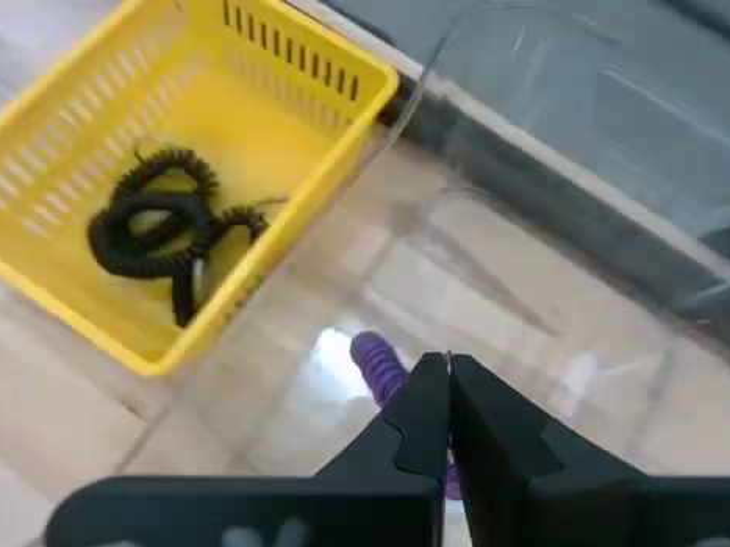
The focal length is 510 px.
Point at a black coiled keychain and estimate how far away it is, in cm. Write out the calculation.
Location: (124, 249)
Endpoints: (132, 277), (214, 177)
Size in the image = sqrt((214 - 132)^2 + (277 - 177)^2) = 129 px
Real size: about 5.9 cm
Distance = focal length * real size / size in the image = 510 * 5.9 / 129 = 23.3 cm
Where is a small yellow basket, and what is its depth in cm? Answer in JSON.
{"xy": [221, 77], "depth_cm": 25.7}
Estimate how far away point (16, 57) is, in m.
0.258
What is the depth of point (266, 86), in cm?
25.3
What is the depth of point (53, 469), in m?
0.203
